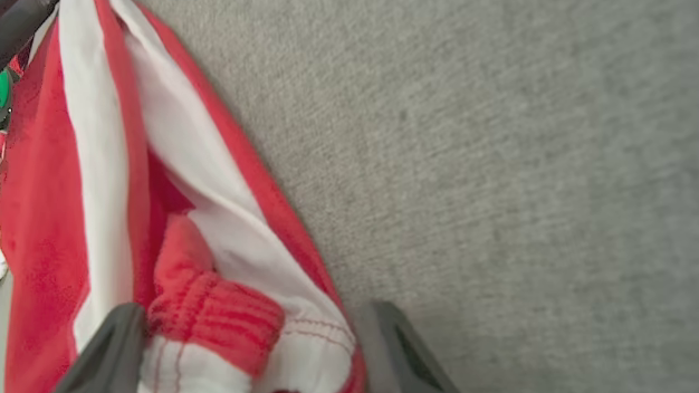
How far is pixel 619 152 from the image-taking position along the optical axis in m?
0.086

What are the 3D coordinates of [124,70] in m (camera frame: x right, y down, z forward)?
(-0.066, -0.038, 0.160)

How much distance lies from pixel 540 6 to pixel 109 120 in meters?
0.106

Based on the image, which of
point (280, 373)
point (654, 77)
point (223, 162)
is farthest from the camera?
point (223, 162)

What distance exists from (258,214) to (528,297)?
2.49 inches

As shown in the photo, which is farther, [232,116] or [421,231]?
[232,116]

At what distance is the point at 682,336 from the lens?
0.262 ft

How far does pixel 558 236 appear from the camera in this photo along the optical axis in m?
0.092

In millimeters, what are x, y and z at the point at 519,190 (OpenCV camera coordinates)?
(26, -1, 96)

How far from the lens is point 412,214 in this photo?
111 millimetres

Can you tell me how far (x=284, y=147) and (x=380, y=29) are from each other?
0.122ft

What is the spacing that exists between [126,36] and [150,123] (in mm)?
45

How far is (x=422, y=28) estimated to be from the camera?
0.110 metres

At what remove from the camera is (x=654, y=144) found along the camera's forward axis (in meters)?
0.083

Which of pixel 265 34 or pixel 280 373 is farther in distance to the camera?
pixel 265 34

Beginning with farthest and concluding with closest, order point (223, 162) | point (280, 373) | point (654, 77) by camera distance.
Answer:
point (223, 162), point (280, 373), point (654, 77)

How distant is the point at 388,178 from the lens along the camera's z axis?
4.56 inches

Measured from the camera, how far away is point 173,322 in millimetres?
100

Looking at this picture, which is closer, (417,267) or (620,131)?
(620,131)

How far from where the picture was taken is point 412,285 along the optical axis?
0.364 ft

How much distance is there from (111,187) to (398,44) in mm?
77

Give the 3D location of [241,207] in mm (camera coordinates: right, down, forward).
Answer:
(-26, 2, 133)
